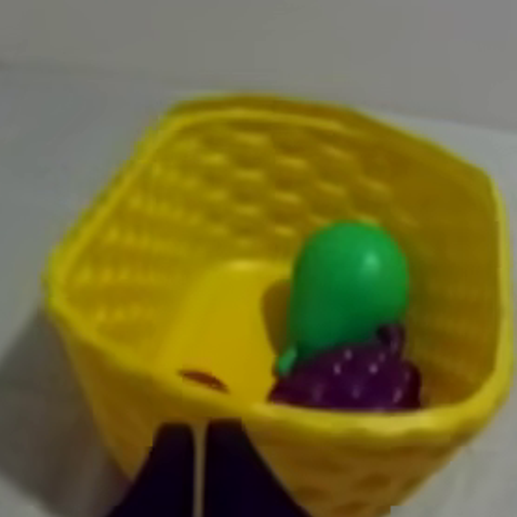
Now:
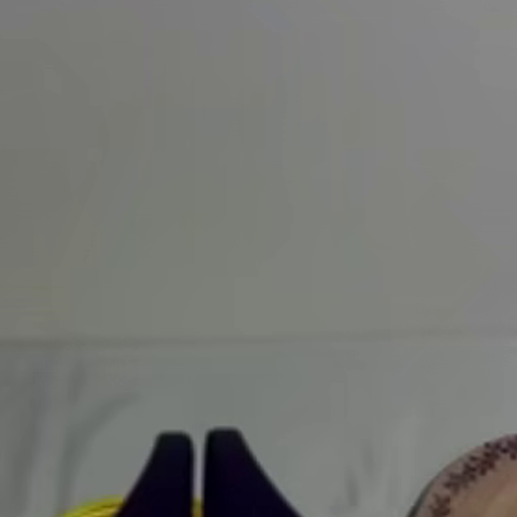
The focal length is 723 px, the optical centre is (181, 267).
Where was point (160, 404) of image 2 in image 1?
hidden
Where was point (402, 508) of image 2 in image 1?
out of view
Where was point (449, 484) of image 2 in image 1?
out of view
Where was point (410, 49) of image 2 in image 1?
out of view
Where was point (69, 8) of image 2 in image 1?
out of view
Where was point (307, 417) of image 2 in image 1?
hidden
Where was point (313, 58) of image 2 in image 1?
out of view
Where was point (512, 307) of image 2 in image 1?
out of view
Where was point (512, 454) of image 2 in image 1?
out of view
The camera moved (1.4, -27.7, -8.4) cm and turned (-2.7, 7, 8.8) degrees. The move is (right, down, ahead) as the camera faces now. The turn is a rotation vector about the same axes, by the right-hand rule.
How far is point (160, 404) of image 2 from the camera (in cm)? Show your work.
Match in image 1: hidden, so can't triangulate
Depth by eye ≈ 68.4 cm
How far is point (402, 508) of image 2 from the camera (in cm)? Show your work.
Match in image 1: out of view, so can't triangulate
Depth by eye ≈ 58.6 cm
